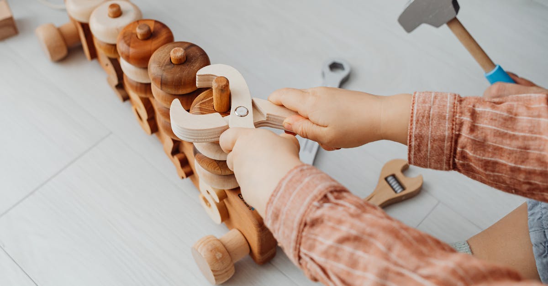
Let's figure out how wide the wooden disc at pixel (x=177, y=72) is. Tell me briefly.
Looks like 5.8 cm.
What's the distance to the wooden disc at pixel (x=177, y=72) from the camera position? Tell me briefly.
69.5 cm.
